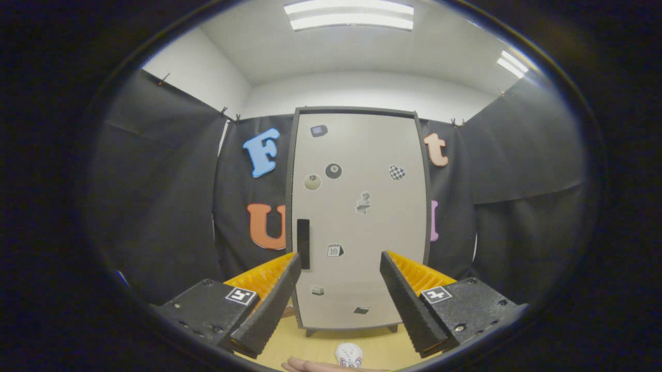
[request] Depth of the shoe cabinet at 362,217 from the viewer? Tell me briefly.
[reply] The depth of the shoe cabinet at 362,217 is 436 mm.
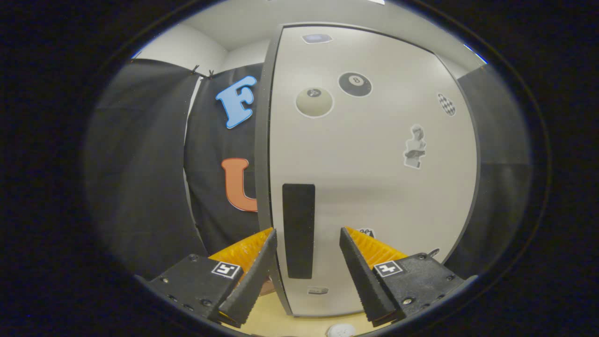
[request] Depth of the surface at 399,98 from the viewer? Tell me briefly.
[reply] The depth of the surface at 399,98 is 156 mm.
